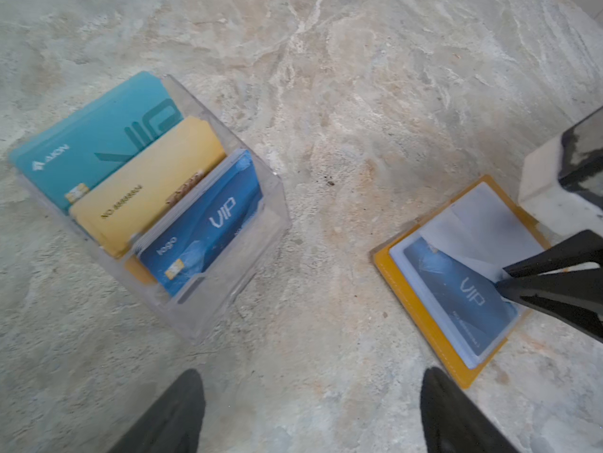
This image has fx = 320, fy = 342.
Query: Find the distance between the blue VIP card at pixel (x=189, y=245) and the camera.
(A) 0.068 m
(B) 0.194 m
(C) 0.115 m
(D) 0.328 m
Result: B
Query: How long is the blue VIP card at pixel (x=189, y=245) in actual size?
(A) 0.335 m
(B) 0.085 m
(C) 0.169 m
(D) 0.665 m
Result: B
